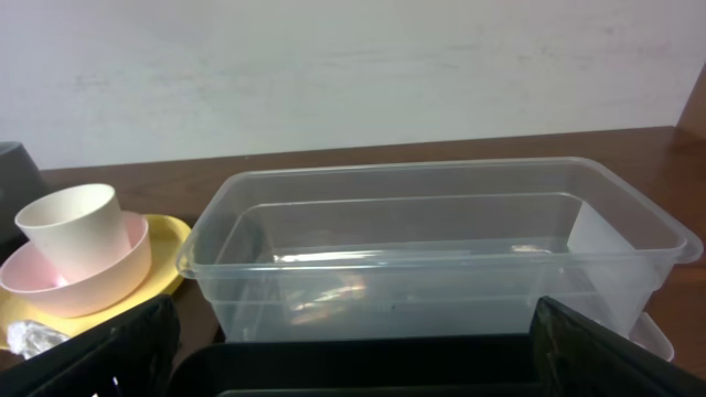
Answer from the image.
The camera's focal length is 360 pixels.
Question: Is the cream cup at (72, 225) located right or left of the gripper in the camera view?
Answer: Left

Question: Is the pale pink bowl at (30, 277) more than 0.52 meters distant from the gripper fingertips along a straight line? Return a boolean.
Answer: False

